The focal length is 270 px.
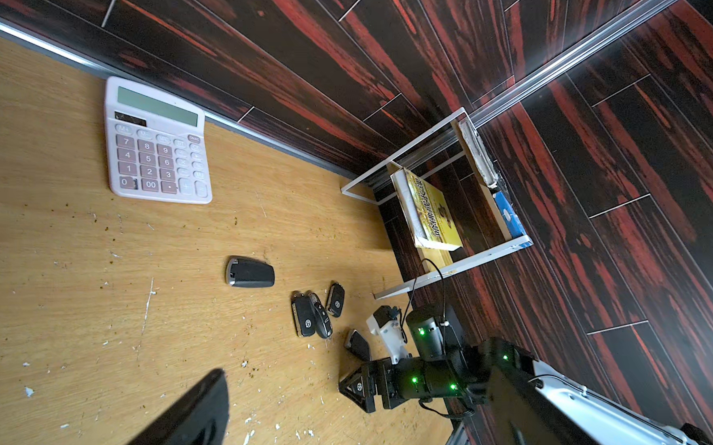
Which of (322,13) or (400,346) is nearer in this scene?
(322,13)

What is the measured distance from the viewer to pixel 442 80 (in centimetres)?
63.4

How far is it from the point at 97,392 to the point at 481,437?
0.815 metres

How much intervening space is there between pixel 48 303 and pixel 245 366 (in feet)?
0.694

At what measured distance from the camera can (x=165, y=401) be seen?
0.287 metres

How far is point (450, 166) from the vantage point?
0.838 meters

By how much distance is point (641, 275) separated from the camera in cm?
57.5

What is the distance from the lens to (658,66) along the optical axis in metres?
0.607

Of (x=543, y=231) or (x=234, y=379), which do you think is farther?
(x=543, y=231)

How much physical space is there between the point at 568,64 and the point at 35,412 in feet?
3.507

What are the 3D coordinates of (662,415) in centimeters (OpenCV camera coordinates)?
(60.3, 35.7, 52.9)

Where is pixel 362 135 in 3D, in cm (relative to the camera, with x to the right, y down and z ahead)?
(1.7, -21.8, 73.9)

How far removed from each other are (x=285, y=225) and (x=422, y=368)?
33.8 centimetres

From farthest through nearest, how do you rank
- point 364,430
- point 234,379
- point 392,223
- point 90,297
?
point 392,223, point 364,430, point 234,379, point 90,297

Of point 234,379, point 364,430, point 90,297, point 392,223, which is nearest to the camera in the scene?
point 90,297

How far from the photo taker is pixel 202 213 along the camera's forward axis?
16.07 inches

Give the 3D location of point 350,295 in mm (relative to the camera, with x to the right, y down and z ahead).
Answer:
(-14, 155, 610)

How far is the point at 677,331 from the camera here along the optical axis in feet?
1.751

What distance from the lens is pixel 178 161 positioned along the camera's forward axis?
39.0cm

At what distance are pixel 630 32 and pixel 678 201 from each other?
38.5 centimetres

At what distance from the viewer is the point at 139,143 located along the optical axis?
35.3cm

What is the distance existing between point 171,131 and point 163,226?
5.30 inches

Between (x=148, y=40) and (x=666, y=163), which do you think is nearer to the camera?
(x=148, y=40)
